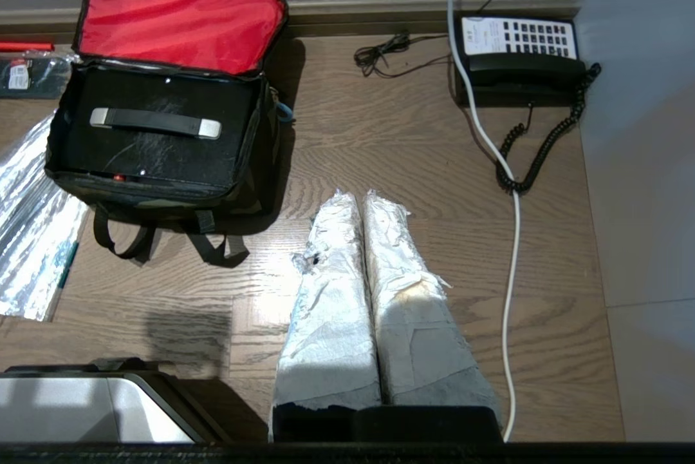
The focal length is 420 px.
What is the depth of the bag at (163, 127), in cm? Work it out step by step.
True span ≈ 33.6 cm
Endpoints: (53, 121), (279, 134)
Apparent span = √((279 - 53)² + (134 - 121)²) = 226 px
Depth = focal length · true span / apparent span = 420 · 33.6 / 226 = 62.4 cm
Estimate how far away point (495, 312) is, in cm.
67.4
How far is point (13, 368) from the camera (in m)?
0.464
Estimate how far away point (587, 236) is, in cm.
69.3
